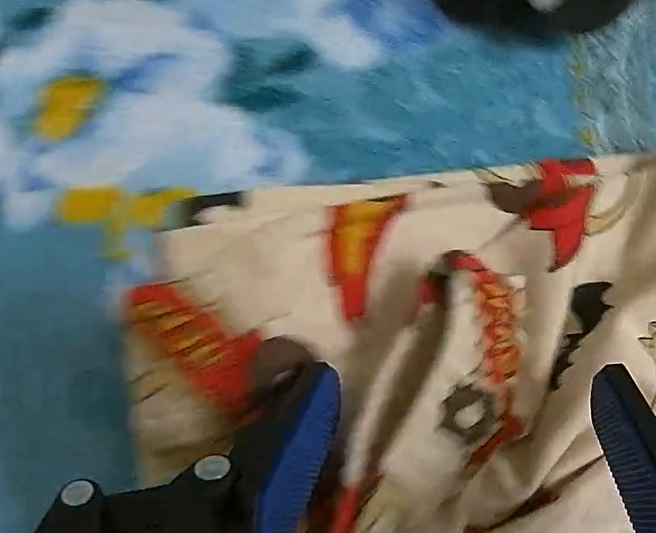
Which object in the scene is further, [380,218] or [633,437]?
[380,218]

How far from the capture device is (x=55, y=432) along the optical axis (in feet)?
0.510

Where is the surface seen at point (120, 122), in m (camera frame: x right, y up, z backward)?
(-0.074, 0.047, -0.157)

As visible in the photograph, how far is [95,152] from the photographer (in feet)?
0.510

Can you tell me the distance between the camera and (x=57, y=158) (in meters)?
0.153

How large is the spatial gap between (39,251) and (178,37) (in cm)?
8.8

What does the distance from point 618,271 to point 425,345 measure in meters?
0.076

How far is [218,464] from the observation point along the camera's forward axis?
0.278 feet

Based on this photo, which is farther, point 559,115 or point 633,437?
point 559,115

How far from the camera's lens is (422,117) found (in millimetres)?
172

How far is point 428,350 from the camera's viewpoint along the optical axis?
14.1cm

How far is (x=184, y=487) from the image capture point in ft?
0.258

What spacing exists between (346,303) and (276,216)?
3.5cm

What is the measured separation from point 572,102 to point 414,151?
3.02 inches

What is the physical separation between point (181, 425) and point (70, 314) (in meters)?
0.055

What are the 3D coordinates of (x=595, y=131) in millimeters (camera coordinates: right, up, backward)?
(112, 58, -183)

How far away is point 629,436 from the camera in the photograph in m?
0.080

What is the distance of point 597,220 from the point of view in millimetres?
155

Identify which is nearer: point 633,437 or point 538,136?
point 633,437

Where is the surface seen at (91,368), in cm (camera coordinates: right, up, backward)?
(-8.4, -3.5, -15.6)

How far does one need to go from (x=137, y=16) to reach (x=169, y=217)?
74 millimetres
